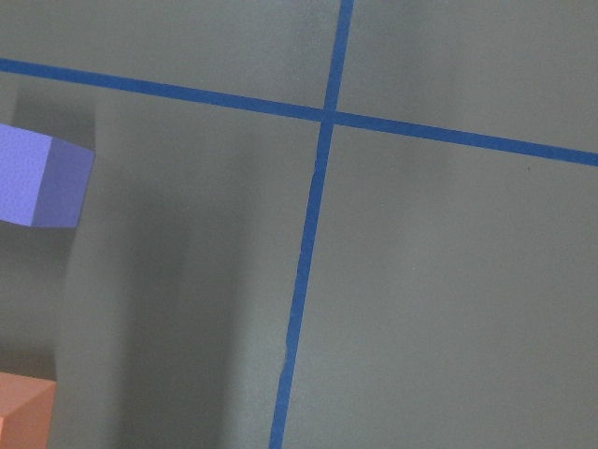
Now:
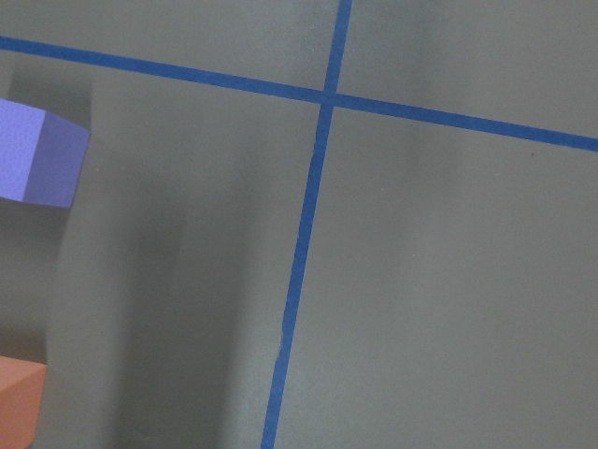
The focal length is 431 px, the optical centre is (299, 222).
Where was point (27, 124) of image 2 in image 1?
[34, 151]
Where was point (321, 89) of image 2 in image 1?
[321, 107]
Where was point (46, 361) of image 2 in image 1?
[55, 378]
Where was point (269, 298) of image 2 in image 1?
[273, 313]
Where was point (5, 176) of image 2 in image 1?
[13, 201]
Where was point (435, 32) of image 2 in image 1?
[432, 49]
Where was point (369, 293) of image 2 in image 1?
[371, 306]
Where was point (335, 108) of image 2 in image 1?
[335, 126]
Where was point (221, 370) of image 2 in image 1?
[227, 384]
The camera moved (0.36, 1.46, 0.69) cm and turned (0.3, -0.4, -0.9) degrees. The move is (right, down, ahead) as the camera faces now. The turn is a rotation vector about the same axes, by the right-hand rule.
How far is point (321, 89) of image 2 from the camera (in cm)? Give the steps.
Same point in image 1: (321, 107)
Lens distortion: small
With the camera's turn undone = (321, 107) rotated by (-0.3, 0.4, 0.9) degrees = (326, 110)
Parallax in y = 110 - 89 = 21 px
Pixels from centre = 110 - 222 = -112 px
Depth = (focal length × move down - pixels from centre × move ahead) / parallax = (431 × 1.46 - (-112) × 0.69) / 21 = (629.26 - (-77.28)) / 21 = 706.54 / 21 = 33.6 cm
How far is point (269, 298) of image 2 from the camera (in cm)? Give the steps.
Same point in image 1: (273, 313)
Lens distortion: small
With the camera's turn undone = (273, 313) rotated by (-0.3, 0.4, 0.9) degrees = (275, 315)
Parallax in y = 315 - 298 = 17 px
Pixels from centre = 315 - 222 = 93 px
Depth = (focal length × move down - pixels from centre × move ahead) / parallax = (431 × 1.46 - 93 × 0.69) / 17 = (629.26 - 64.17) / 17 = 565.09 / 17 = 33.2 cm
